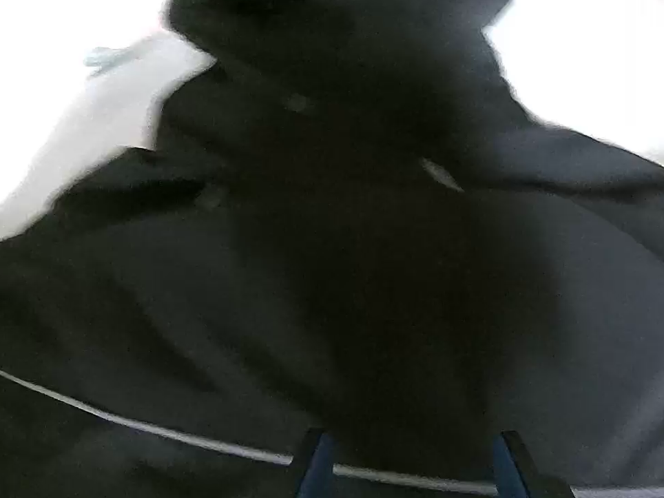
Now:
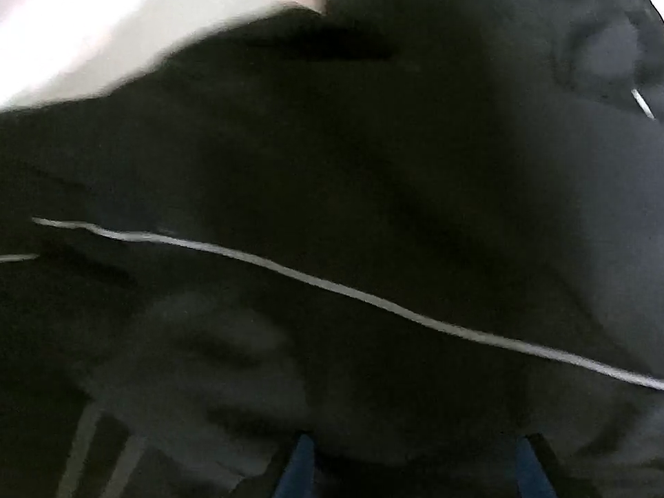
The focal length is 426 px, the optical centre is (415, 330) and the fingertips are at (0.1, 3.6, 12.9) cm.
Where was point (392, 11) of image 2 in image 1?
[211, 133]
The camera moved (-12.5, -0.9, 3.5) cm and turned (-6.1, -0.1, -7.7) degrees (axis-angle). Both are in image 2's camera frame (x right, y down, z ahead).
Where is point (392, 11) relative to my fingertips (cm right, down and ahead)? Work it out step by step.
Match in image 1: (211, 133)
Lens distortion: too large to triangulate
Depth by eye: about 18.5 cm
Right of the camera: about -1.2 cm
Down from the camera: about -17.5 cm
From the fingertips = (right, down, depth) - fingertips = (-1.2, -17.5, 18.5) - (0.1, 3.6, 12.9) = (-1.3, -21.1, 5.6) cm
Is that point where the fingertips would close? no
